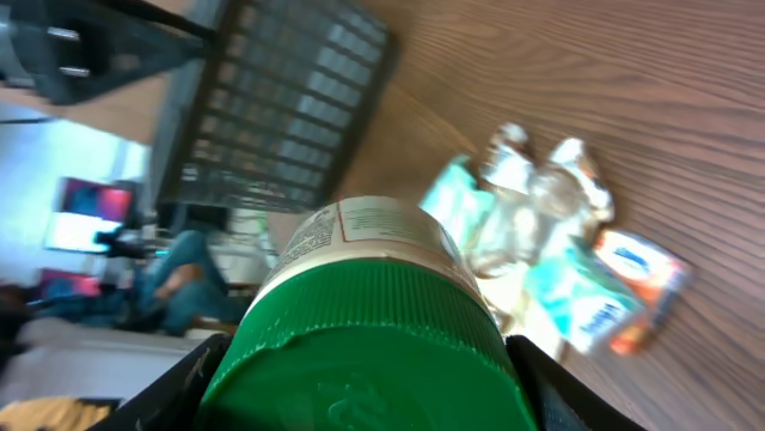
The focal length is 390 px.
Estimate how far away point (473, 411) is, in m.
0.071
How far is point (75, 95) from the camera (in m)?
0.265
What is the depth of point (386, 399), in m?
0.070
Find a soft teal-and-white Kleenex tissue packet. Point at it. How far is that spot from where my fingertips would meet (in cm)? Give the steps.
Where the fingertips would meet: pixel (378, 356), depth ≈ 9.5 cm
Soft teal-and-white Kleenex tissue packet: pixel (591, 303), depth ≈ 25.6 cm
Forward = object depth − fingertip depth = 25.6 − 9.5 = 16.1 cm
Right of the fingertips ≈ 14.1 cm
Down from the fingertips ≈ 2.5 cm
Total distance = √(forward² + right² + down²) = √(16.1² + 14.1² + 2.5²) = 21.5 cm
